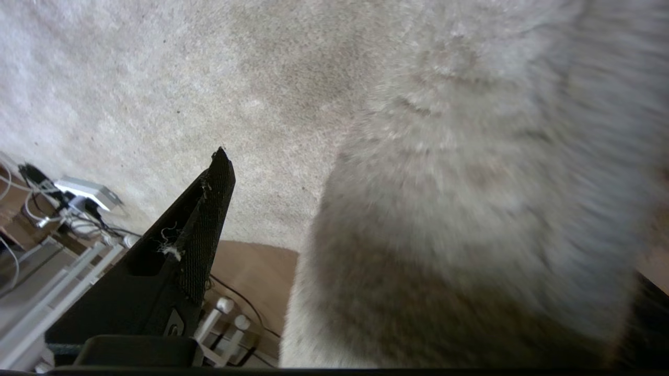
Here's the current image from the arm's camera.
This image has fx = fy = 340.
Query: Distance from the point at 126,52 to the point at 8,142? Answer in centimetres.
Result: 79.9 cm
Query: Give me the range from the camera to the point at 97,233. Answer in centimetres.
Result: 113.4 cm
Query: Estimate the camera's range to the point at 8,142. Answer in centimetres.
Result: 85.2 cm
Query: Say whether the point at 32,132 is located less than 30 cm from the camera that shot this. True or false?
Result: false
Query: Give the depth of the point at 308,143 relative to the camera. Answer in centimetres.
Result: 32.9 cm
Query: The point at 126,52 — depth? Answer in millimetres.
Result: 347 mm
